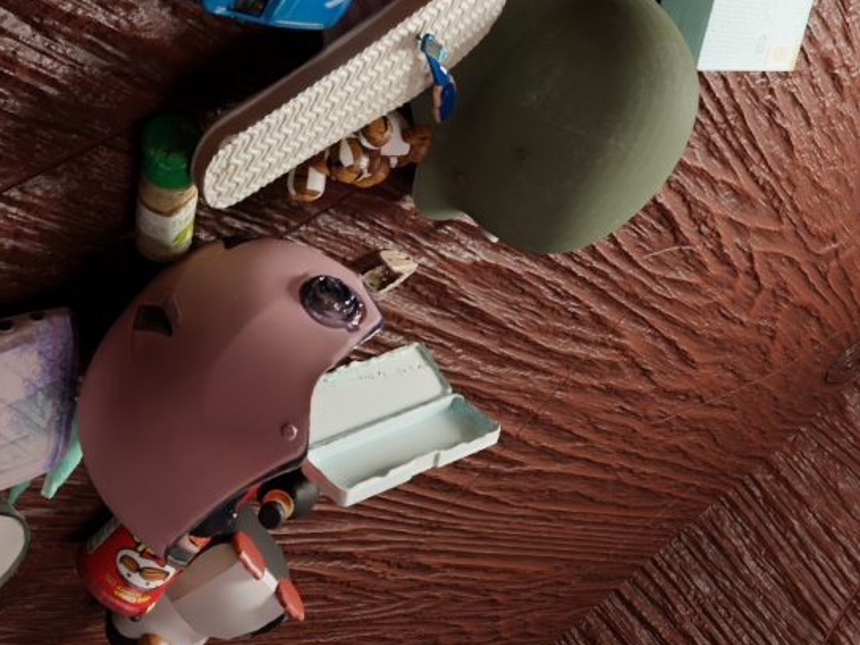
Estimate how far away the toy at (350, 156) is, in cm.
103.7
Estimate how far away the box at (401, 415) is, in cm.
135.1
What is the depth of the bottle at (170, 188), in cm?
95.5
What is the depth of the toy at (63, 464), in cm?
110.9
